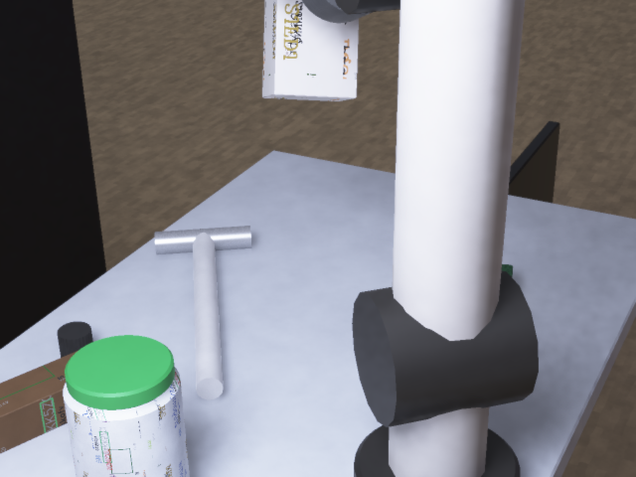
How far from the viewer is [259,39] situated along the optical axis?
15.264 ft

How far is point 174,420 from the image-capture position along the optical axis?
2.624 feet

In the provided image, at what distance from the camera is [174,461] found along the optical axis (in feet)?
2.665

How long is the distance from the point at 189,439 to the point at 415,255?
0.319m

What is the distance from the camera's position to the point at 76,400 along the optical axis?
781 mm

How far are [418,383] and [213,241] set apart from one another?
1.710 feet

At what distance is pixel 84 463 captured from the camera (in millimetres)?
798

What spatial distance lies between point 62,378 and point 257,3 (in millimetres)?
4406

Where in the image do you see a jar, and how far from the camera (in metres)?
(125, 409), 0.770 metres

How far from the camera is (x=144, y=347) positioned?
81.5 centimetres

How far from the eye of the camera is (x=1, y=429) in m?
0.907

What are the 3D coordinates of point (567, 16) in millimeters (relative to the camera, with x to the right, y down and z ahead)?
(1150, -1022, 4882)

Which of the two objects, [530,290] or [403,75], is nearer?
[403,75]

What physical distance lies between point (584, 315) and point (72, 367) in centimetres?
55.2

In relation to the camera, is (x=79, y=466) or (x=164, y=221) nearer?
(x=79, y=466)

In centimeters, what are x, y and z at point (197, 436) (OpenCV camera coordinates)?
(-10.6, 17.4, 93.2)

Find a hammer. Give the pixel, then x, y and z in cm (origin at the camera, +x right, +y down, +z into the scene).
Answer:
(205, 294), at (-11.7, 5.8, 109.8)

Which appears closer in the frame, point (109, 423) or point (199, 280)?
point (109, 423)

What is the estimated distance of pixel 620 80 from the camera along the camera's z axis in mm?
4096
